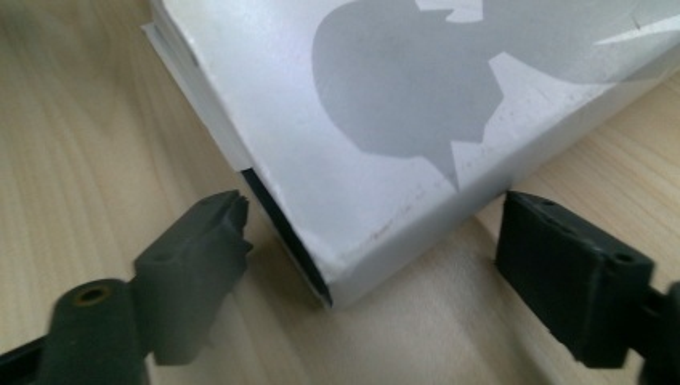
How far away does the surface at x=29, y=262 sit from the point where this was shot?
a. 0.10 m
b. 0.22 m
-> a
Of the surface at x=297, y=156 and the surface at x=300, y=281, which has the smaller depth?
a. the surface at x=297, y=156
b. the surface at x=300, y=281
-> a
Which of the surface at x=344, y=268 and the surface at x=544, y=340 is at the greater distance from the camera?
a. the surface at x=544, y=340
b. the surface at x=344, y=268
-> a
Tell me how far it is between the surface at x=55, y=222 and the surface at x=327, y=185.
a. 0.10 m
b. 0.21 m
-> a
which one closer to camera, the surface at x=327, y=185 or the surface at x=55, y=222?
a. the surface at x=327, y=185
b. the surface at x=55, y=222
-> a
